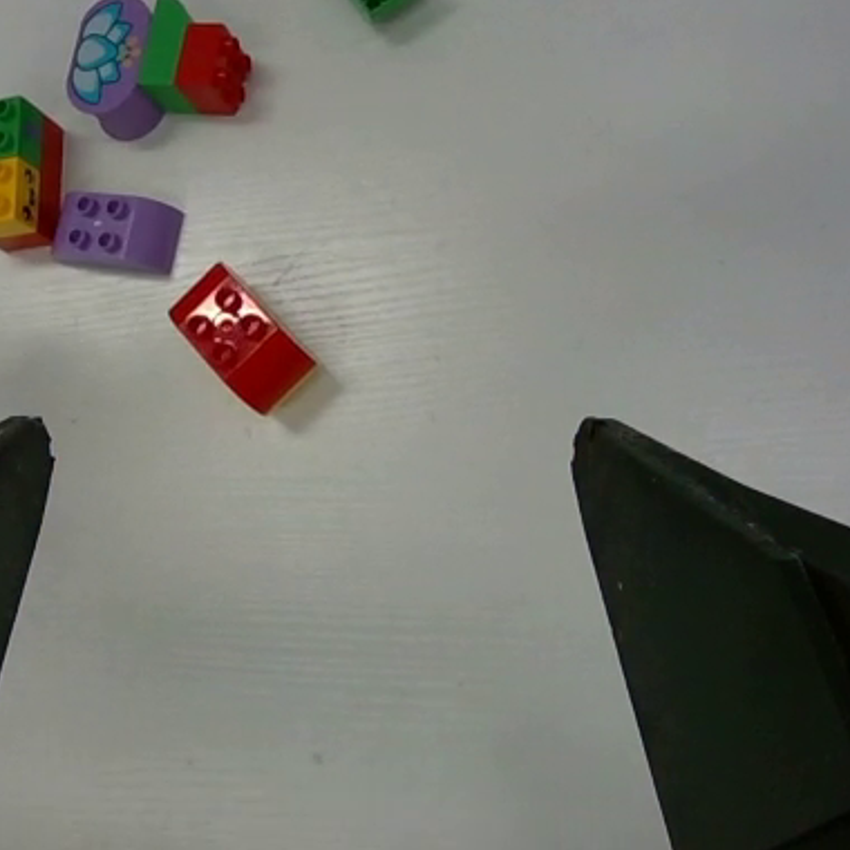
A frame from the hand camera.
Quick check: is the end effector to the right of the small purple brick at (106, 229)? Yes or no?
Yes

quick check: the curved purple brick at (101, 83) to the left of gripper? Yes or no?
Yes

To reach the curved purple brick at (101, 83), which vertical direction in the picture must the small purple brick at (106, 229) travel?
Up

